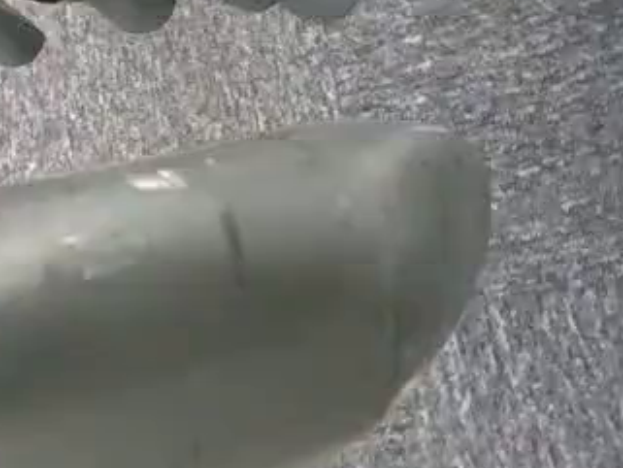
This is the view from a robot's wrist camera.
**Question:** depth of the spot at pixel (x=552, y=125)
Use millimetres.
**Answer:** Roughly 731 mm.

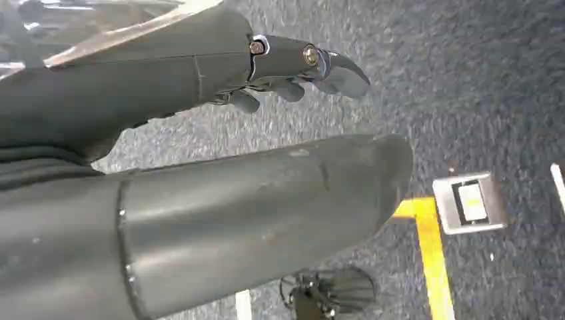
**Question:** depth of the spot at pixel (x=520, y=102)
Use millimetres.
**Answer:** Roughly 605 mm.

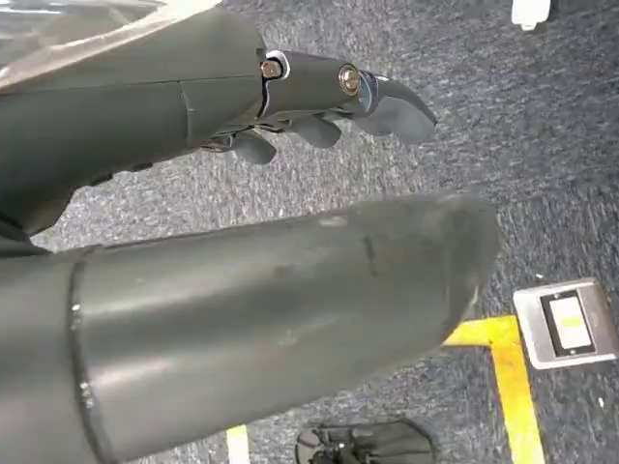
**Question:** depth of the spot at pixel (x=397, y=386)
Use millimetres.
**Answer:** Roughly 695 mm.

